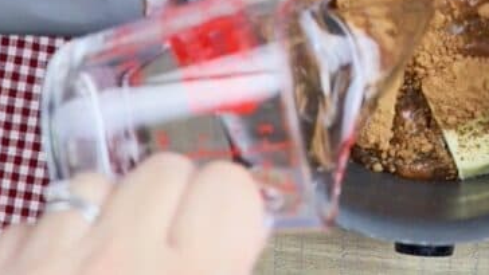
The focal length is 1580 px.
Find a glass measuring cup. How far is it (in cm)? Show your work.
Position in the image: (233, 87)
Opposite edges: (42, 117), (407, 58)
Apparent size = sqrt((407 - 42)^2 + (117 - 58)^2) = 370 px
Physical size: about 12.8 cm
Depth = focal length * physical size / apparent size = 1580 * 12.8 / 370 = 54.7 cm
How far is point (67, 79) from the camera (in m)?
0.54
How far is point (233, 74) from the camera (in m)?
0.54
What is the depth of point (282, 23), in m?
0.56
